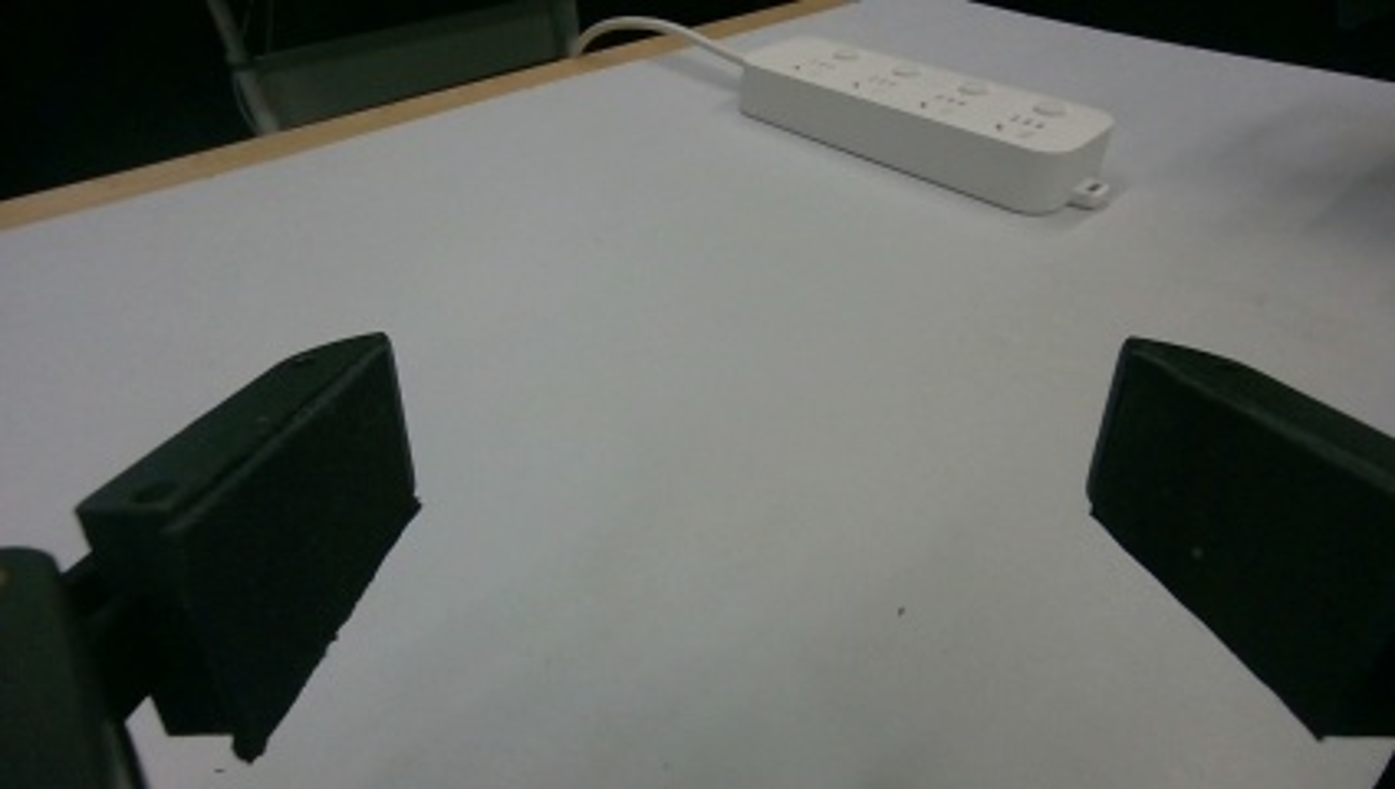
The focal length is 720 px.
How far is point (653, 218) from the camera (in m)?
0.35
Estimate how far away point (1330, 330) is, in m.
0.27
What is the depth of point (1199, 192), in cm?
35.5
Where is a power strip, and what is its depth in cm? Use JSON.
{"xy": [995, 139], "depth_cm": 33.4}
